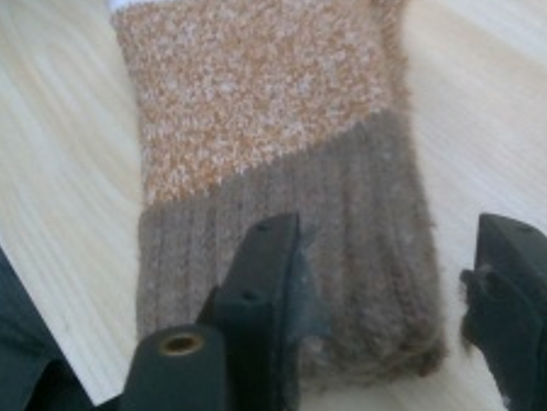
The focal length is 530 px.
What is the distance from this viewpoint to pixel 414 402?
146 mm

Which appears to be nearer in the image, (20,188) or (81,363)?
(81,363)

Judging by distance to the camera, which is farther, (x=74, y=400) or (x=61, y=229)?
(x=74, y=400)

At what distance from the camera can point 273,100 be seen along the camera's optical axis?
0.181 metres

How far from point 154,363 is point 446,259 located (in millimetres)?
116

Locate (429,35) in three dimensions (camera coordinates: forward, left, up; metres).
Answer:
(0.199, -0.060, 0.065)

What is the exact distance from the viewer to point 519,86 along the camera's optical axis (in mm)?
177

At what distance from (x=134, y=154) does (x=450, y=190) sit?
126mm

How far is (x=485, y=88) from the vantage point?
0.593 feet

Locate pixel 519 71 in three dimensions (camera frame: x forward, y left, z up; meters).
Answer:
(0.179, -0.087, 0.048)

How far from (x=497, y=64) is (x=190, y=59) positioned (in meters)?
0.111

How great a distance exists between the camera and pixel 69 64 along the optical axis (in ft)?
0.847

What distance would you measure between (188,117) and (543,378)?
0.146 m

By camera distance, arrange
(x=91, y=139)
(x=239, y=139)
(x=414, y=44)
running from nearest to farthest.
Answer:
(x=239, y=139) → (x=414, y=44) → (x=91, y=139)

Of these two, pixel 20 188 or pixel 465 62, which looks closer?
pixel 465 62

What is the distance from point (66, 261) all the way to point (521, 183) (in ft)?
0.544

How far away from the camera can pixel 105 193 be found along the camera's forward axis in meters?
0.218

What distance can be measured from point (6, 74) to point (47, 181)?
0.240ft

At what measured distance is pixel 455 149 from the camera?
17.5 cm

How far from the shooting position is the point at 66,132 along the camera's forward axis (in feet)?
0.784

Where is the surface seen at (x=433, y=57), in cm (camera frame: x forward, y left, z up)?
(19.3, -6.0, 5.6)

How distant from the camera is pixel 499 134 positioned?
17.1cm

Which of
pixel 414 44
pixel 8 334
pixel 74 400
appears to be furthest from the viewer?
pixel 8 334
